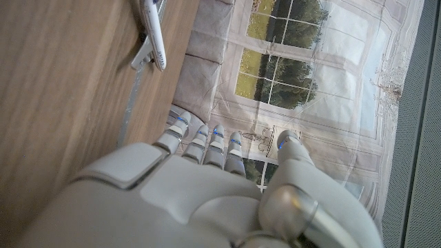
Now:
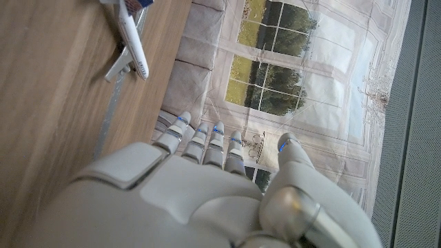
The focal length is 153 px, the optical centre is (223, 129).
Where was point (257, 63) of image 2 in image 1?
[266, 56]
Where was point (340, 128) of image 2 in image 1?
[351, 121]
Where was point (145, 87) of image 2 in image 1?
[159, 80]
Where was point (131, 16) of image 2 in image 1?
[155, 4]
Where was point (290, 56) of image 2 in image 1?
[301, 48]
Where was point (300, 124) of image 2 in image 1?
[310, 117]
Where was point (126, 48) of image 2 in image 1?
[148, 37]
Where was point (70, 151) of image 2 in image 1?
[99, 136]
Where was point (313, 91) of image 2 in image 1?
[324, 84]
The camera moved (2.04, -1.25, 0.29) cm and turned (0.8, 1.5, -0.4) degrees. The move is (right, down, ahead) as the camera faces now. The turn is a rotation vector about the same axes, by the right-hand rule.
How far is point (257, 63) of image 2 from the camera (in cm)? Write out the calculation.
Same point in image 1: (266, 56)
Lens distortion: small, but non-square pixels can throw off triangulation
Depth by eye ≈ 53.8 cm
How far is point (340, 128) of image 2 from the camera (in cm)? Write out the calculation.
Same point in image 1: (351, 121)
Lens distortion: small
With the camera's turn undone = (351, 121) rotated by (-0.8, -1.5, 0.4) degrees = (344, 124)
Shift in x = 344 - 340 = 4 px, too small to triangulate
Depth by eye ≈ 55.3 cm
